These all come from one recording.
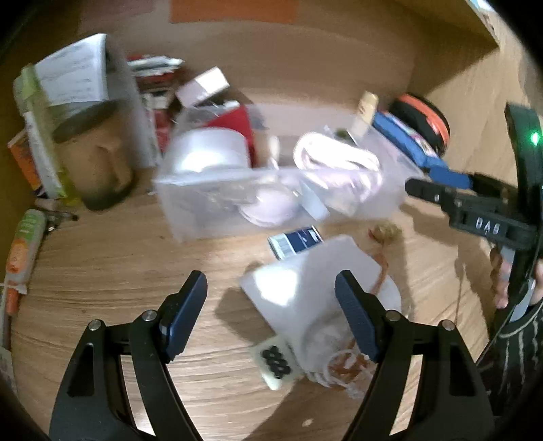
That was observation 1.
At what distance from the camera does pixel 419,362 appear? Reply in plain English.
Approximately 0.115 metres.
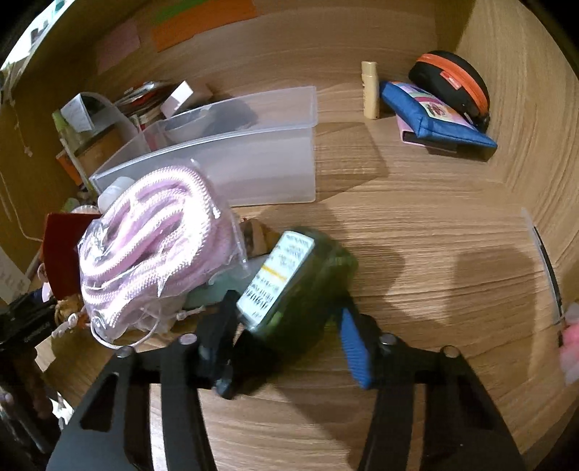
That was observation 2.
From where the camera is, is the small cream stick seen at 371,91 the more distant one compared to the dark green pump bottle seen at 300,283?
Yes.
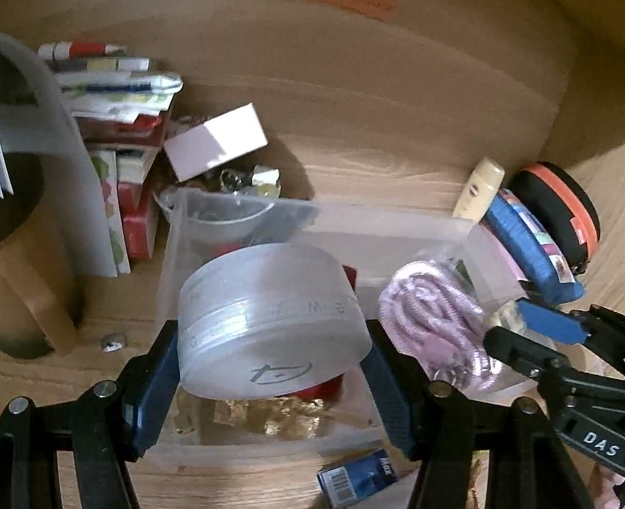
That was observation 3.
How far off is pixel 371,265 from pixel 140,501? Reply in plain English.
The distance is about 0.252 metres.
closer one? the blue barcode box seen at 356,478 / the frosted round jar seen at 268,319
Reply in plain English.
That would be the frosted round jar.
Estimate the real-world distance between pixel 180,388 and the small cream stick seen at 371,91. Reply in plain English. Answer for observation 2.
About 0.392 metres, straight-line.
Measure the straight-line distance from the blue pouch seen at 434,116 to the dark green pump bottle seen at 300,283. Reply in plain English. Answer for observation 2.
They're about 0.239 metres apart.
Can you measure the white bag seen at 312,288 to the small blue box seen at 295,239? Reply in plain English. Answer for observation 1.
Just about 0.059 metres.
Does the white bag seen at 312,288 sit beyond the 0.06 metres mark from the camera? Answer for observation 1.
Yes.
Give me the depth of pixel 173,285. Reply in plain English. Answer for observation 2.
0.101 metres.
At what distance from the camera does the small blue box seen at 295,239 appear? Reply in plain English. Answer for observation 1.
The depth is 0.191 metres.
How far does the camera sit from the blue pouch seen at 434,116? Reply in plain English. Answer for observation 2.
It's about 0.179 metres away.
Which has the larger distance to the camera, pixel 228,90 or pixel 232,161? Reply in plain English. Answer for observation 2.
Pixel 228,90 lies farther out.
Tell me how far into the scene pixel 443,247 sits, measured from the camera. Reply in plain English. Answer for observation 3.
Roughly 0.273 metres.
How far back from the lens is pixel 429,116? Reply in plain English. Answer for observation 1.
Close to 0.280 metres.
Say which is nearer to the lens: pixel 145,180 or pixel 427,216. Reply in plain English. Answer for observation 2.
Closer: pixel 145,180
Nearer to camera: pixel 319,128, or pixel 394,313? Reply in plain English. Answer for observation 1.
Going with pixel 394,313.
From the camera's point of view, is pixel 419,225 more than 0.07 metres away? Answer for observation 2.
Yes.
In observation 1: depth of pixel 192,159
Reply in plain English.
It's about 0.131 metres away.
